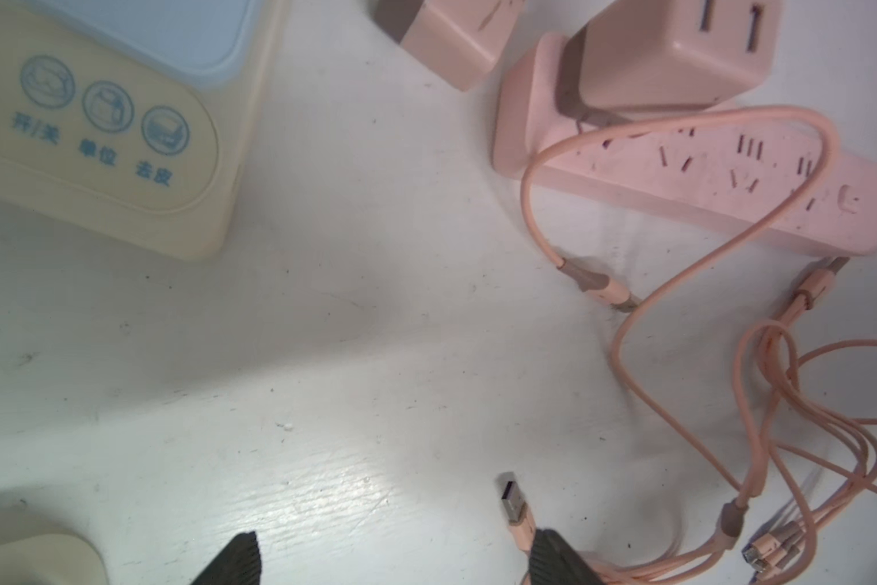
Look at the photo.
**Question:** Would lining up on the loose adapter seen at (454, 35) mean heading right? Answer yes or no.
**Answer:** Yes.

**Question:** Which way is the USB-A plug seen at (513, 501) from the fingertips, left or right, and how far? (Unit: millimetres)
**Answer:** Right 55 mm.

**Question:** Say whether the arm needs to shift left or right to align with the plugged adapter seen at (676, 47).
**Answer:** Right.

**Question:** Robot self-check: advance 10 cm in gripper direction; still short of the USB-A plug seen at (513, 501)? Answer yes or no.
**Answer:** No.

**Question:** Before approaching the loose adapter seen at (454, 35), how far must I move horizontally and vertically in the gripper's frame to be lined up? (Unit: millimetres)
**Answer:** Right 19 mm; up 113 mm.

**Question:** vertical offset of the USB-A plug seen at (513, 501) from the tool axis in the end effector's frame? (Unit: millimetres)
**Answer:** Down 62 mm.

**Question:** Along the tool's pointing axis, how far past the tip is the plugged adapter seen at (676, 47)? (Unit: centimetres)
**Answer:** Approx. 6.0 cm.

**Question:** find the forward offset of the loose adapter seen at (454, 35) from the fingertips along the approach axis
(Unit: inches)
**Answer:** Approx. 3.9 in.

